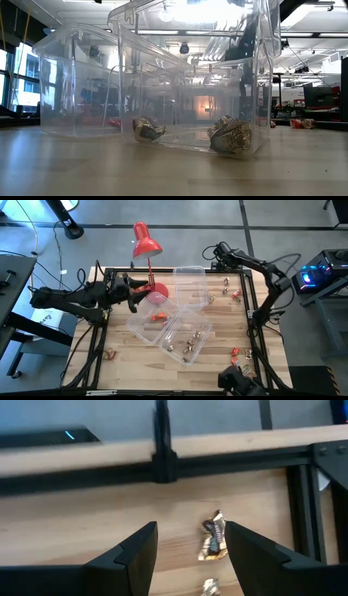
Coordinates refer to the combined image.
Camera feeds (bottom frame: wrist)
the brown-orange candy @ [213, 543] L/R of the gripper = right
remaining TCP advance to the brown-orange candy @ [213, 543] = 65 mm
